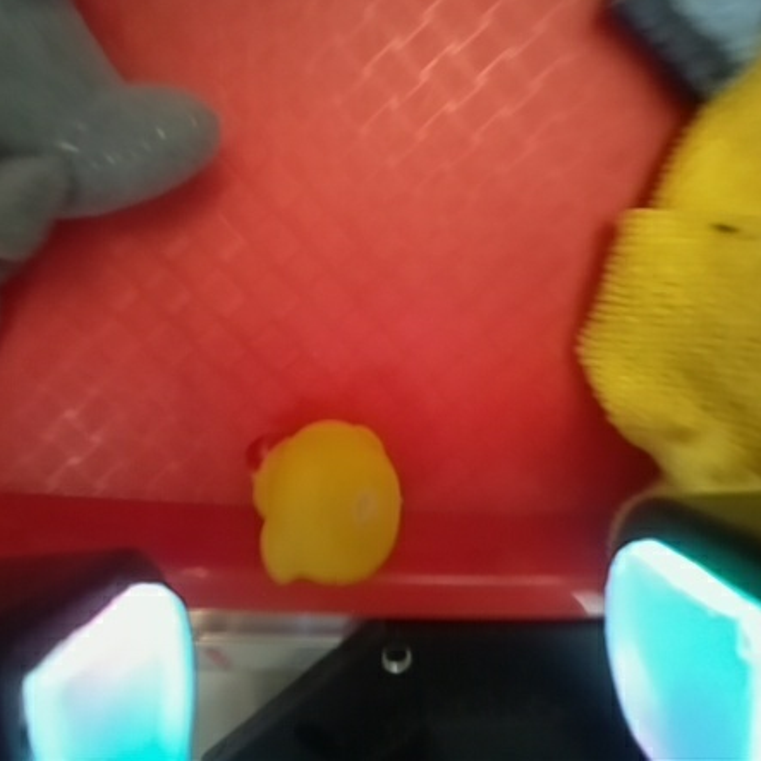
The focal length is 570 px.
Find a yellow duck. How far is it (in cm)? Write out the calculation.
Position in the image: (328, 500)
Edges: (317, 422), (339, 584)
Span in pixels = √((339 - 317)² + (584 - 422)²) = 163 px
Actual span ≈ 3.2 cm
Depth = focal length · actual span / span in pixels = 570 · 3.2 / 163 = 11.2 cm
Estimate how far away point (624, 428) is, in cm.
11.8
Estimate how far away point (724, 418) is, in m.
0.109
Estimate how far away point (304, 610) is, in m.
0.124
